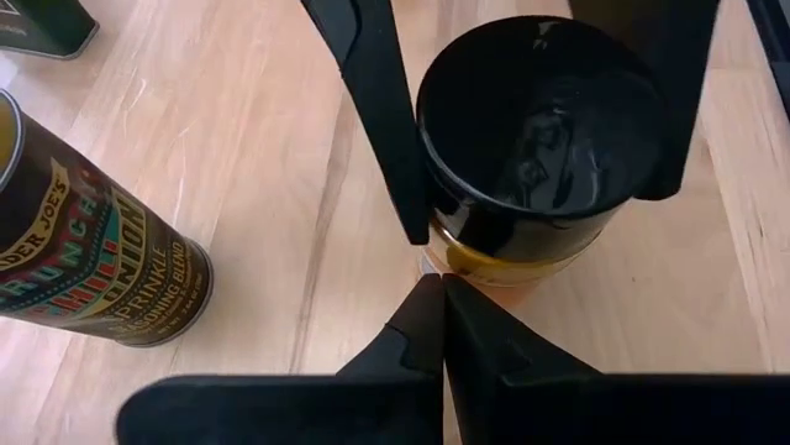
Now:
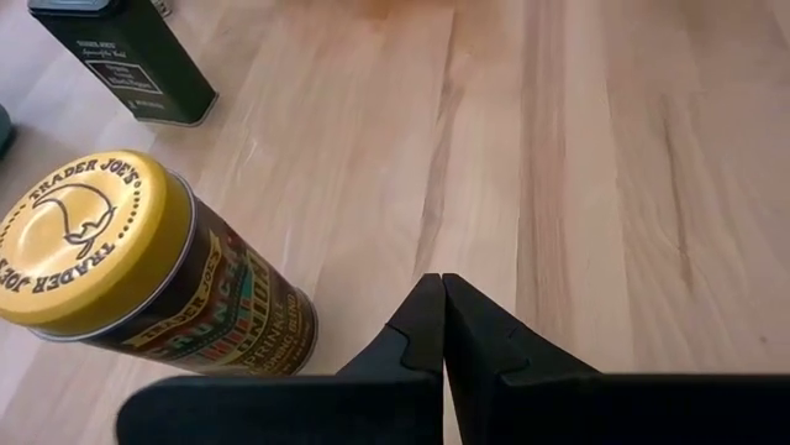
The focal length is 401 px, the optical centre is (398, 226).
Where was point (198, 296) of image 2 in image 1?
[33, 233]
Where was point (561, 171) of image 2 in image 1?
hidden
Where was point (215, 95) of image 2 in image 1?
[95, 25]
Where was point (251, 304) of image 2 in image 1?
[118, 248]
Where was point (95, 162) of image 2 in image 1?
out of view
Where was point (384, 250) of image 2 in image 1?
[286, 199]
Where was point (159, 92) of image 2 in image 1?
[16, 12]
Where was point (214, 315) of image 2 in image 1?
[61, 257]
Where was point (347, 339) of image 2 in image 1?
[243, 290]
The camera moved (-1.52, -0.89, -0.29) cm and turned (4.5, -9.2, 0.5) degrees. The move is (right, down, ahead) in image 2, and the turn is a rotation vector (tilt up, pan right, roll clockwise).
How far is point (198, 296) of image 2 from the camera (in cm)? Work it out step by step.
Same point in image 1: (33, 233)
Lens distortion: small
Corrected for the turn = (33, 233) rotated by (-4.5, 9.2, -0.5) degrees = (135, 265)
Parallax in x = 135 - 198 = -63 px
Pixels from centre = 135 - 398 = -263 px
Depth = (focal length * move right - pixels from centre * move ahead) / parallax = (401 * (-1.52) - (-263) * (-0.29)) / (-63) = (-609.52 - 76.27) / (-63) = -685.79 / (-63) = 10.9 cm
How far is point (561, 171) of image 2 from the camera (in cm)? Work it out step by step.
Same point in image 1: hidden, so can't triangulate
Depth by eye ≈ 20.4 cm
